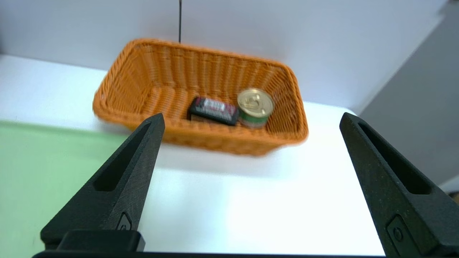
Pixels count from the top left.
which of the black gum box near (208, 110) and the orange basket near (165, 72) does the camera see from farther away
The orange basket

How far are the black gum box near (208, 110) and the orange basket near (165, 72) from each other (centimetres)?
Approx. 13.6 centimeters

